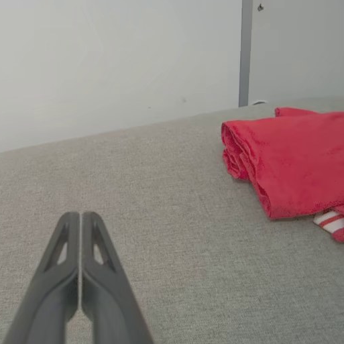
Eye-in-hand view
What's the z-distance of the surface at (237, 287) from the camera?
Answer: 0.245 metres
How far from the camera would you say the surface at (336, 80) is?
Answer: 0.722 metres
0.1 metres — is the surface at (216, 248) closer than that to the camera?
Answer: no
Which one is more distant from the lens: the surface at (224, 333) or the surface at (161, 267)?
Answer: the surface at (161, 267)
